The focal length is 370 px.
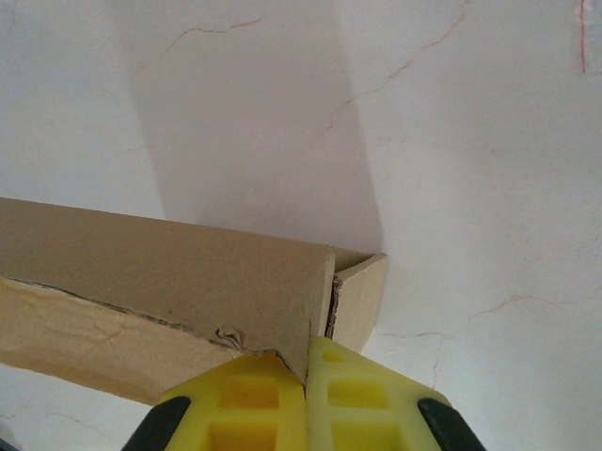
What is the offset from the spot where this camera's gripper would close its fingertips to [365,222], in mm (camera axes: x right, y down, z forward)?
(44, -36, 159)

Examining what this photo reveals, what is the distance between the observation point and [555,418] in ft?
0.690

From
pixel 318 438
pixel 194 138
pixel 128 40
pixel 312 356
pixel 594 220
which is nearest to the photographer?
pixel 318 438

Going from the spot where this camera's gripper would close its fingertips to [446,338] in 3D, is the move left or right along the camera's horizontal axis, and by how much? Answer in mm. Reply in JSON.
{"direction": "right", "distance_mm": 91}

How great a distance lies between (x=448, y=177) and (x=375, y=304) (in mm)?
94

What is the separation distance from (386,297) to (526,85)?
0.521 feet

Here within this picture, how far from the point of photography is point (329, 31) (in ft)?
0.883

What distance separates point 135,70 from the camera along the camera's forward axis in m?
0.326

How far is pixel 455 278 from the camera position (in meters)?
0.232

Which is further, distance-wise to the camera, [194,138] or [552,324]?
[194,138]

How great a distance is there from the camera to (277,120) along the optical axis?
0.915 ft

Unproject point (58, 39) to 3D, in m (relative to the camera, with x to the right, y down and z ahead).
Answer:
(-0.237, -0.183, 0.361)

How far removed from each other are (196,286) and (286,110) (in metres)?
0.217

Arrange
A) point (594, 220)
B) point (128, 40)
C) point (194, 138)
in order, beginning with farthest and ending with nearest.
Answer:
1. point (128, 40)
2. point (194, 138)
3. point (594, 220)

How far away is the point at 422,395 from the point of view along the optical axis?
0.066 meters

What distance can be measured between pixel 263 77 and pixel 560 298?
0.816 feet

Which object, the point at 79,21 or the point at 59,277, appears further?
the point at 79,21

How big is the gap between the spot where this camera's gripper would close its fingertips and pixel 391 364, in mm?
169

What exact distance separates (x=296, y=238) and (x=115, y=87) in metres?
0.223

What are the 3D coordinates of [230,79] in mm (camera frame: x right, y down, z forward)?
(-54, -117, 294)

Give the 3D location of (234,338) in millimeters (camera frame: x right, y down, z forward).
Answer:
(-13, 22, 73)

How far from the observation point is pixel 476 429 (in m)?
0.223

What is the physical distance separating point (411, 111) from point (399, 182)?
4.9 cm

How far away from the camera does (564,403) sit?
21.0 centimetres

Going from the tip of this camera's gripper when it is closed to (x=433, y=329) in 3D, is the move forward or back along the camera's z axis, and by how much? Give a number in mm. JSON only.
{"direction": "forward", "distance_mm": 141}

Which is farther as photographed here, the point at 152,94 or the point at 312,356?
the point at 152,94

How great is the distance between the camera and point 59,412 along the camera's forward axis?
1.086 ft
